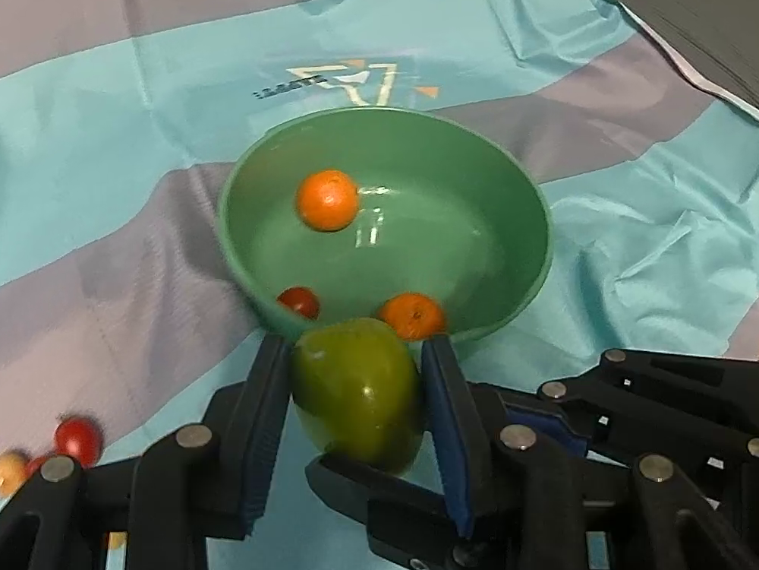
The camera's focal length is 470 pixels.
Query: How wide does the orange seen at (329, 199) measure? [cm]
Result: 4.7 cm
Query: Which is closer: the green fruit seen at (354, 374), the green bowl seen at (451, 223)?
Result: the green fruit
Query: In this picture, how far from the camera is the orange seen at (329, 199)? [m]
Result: 0.337 m
